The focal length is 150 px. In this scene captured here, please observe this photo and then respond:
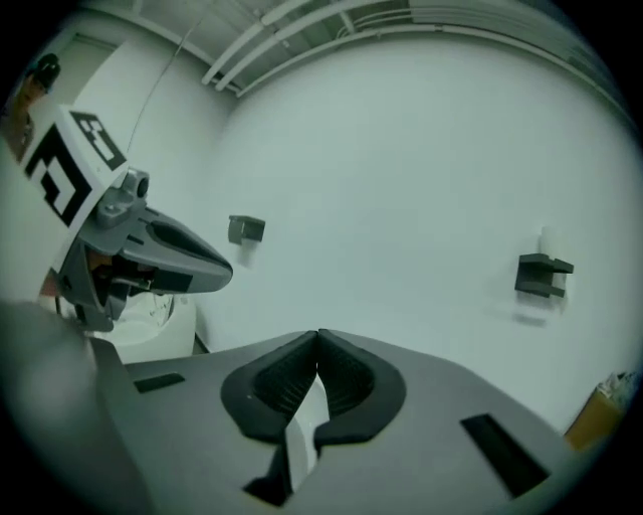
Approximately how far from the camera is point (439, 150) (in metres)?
0.370

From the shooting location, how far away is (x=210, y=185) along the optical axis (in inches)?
43.35

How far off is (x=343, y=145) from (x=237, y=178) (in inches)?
29.13

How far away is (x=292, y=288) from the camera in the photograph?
1.972 feet

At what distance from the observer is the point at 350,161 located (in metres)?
0.525

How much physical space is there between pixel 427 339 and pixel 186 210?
198.3 cm

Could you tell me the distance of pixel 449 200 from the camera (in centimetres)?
36.0

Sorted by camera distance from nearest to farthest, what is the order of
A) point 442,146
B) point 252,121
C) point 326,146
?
point 442,146
point 326,146
point 252,121

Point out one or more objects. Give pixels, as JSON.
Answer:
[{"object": "wall bracket", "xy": [543, 275]}]

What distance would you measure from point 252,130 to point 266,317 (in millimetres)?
1284

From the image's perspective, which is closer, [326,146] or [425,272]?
[425,272]

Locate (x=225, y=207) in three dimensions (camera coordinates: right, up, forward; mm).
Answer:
(-649, 323, 917)

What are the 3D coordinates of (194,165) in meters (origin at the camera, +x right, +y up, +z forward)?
(-1.293, 0.919, 1.156)

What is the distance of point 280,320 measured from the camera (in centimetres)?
61.9

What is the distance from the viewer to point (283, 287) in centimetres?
62.4

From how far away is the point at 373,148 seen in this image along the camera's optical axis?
0.483 meters

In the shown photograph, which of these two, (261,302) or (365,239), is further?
(261,302)

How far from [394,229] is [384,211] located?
0.224 ft
